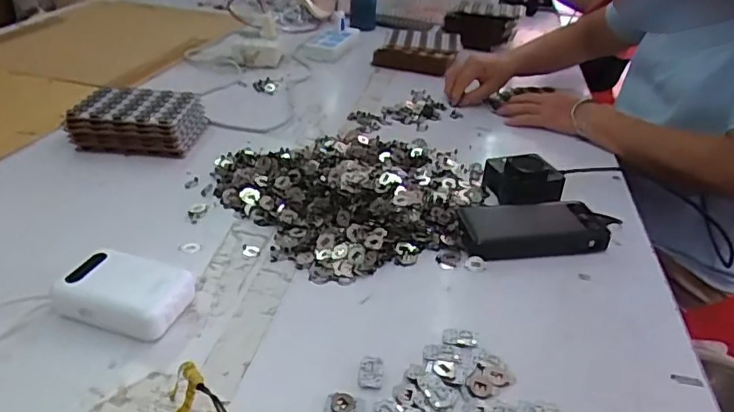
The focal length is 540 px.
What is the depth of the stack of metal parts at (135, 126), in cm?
76.1
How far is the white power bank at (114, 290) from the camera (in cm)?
47.6
